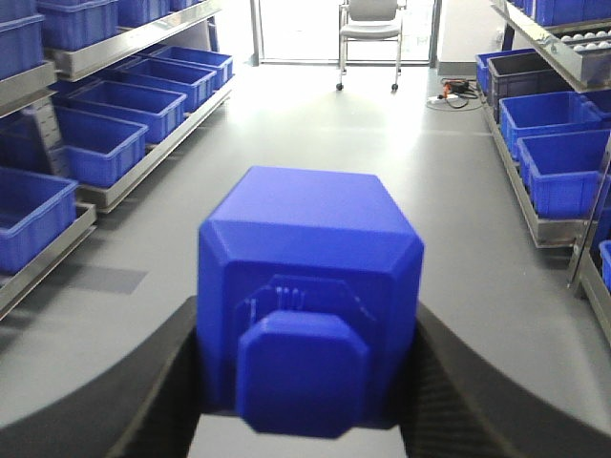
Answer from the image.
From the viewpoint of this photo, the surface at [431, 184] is 7.8 feet away.
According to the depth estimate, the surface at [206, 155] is 9.2 feet from the camera.
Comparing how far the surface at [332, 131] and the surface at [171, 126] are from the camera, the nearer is the surface at [171, 126].
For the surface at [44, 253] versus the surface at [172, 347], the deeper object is the surface at [44, 253].
